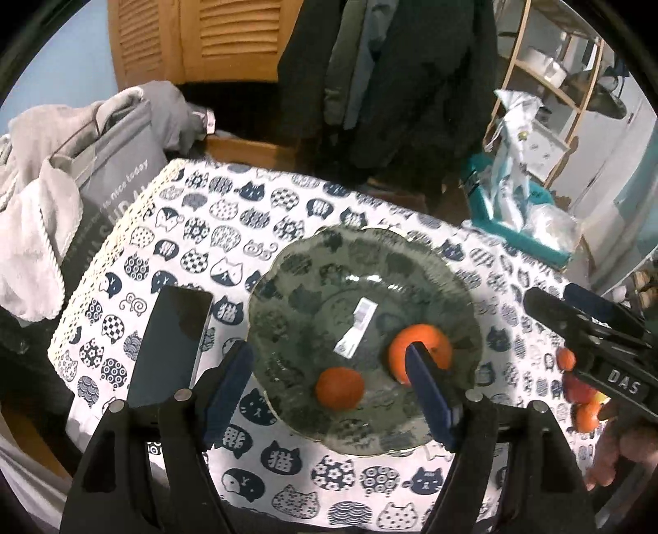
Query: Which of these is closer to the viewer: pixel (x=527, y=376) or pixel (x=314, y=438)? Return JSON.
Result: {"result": "pixel (x=314, y=438)"}
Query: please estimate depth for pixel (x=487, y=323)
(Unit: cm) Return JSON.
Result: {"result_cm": 27.5}
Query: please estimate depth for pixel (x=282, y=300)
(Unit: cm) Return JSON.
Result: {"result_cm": 29.2}
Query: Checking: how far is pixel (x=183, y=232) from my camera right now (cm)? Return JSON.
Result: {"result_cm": 30.9}
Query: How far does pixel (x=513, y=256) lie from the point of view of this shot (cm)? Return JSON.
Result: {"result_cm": 34.0}
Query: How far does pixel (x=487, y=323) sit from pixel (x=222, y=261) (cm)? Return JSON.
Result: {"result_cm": 35.2}
